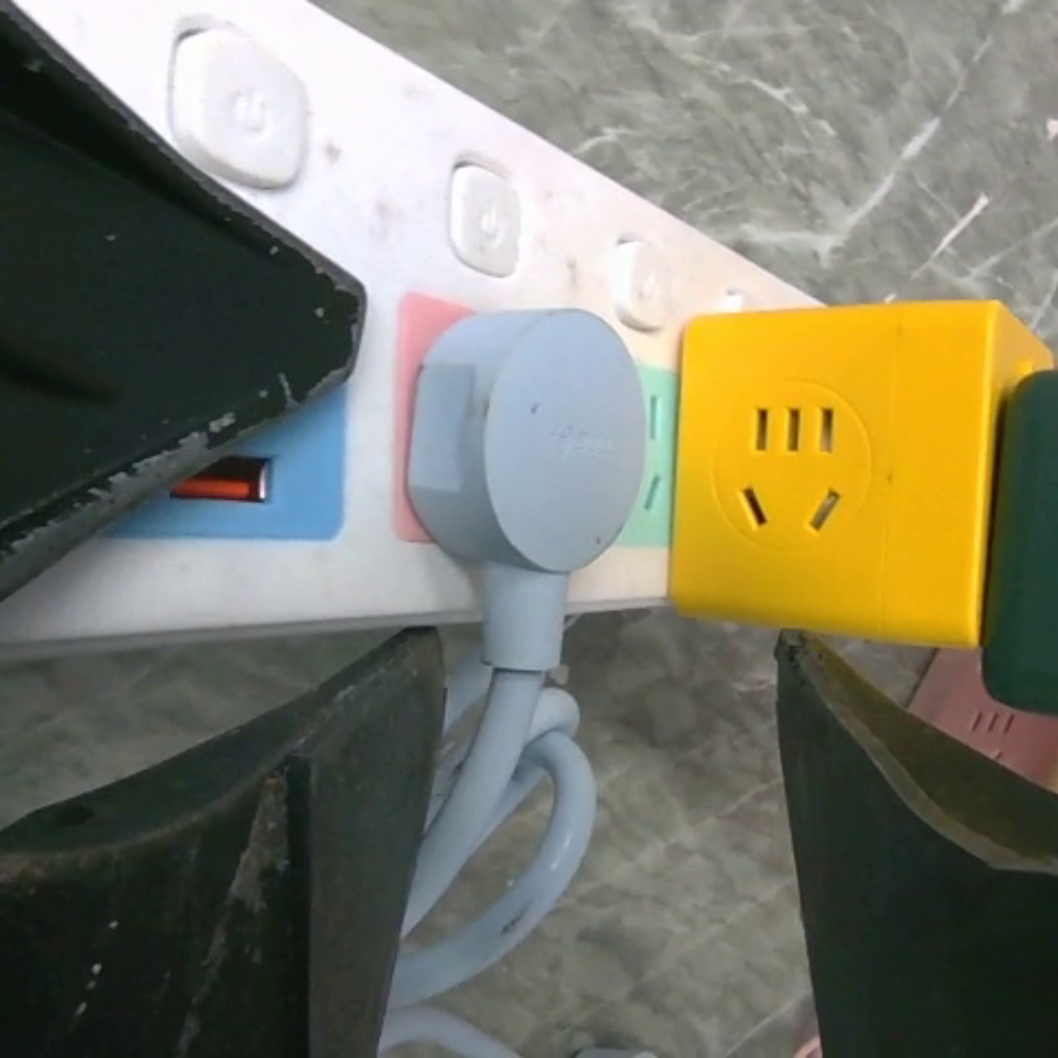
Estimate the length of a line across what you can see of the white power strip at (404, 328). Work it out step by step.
True size ≈ 7.5 cm
Edges: (383, 623), (423, 71)
Size in the image = √((423 − 383)² + (623 − 71)²) = 553 px
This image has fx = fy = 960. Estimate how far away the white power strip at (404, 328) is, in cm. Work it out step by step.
Distance = focal length × true size / size in the image = 960 × 7.5 / 553 = 13.0 cm
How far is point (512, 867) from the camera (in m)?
0.248
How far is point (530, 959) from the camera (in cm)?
27.2
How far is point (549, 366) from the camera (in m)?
0.131
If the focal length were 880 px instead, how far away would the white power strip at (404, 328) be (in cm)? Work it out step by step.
Distance = focal length × true size / size in the image = 880 × 7.5 / 553 = 11.9 cm
